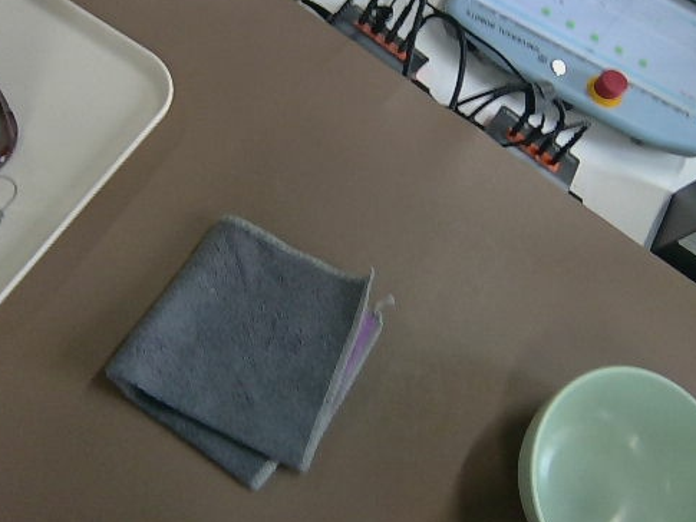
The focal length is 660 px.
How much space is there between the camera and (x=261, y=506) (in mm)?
381

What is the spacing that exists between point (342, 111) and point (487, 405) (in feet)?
0.745

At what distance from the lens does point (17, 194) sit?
40.1 centimetres

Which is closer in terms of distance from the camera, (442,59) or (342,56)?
(342,56)

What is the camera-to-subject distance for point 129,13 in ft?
1.511

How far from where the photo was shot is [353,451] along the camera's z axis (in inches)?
15.86

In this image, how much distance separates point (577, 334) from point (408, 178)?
16.1 cm

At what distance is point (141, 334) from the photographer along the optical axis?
14.89 inches

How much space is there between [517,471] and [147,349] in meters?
0.240

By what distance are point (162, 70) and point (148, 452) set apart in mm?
245

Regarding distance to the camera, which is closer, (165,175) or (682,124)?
(165,175)

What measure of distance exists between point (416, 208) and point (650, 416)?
0.655ft

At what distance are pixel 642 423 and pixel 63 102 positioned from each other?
42.0cm

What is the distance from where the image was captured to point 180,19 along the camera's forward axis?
18.47 inches

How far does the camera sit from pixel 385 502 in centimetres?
39.7

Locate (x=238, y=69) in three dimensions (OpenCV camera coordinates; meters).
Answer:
(-0.078, -0.136, 0.467)

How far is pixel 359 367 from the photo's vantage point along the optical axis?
41.1cm

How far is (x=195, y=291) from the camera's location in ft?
1.302

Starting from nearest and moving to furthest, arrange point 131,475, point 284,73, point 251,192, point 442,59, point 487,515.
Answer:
point 131,475, point 487,515, point 251,192, point 284,73, point 442,59

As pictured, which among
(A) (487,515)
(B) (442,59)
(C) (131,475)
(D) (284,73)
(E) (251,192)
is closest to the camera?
(C) (131,475)

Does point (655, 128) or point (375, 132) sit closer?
point (375, 132)

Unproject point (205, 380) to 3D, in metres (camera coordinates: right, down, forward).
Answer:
(-0.082, 0.069, 0.384)

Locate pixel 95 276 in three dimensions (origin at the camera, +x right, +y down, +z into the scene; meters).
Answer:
(-0.151, 0.009, 0.398)
